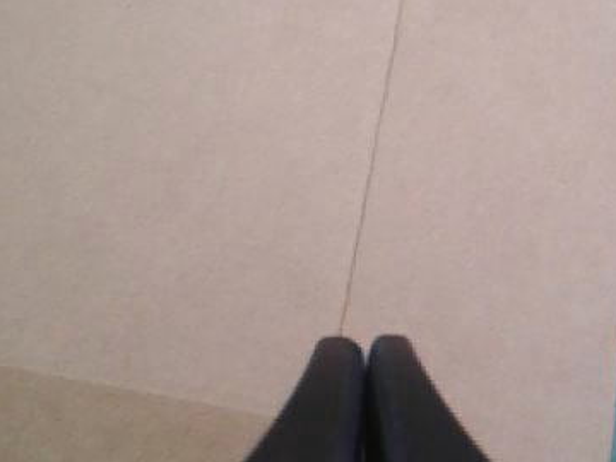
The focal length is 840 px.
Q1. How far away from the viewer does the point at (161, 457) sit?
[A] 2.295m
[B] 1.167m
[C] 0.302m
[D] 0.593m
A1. C

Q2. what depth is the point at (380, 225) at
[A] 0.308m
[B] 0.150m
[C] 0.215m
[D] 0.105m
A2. A

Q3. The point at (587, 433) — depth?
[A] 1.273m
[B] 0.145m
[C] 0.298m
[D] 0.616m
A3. C

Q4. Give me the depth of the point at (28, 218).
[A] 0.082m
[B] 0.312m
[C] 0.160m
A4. B

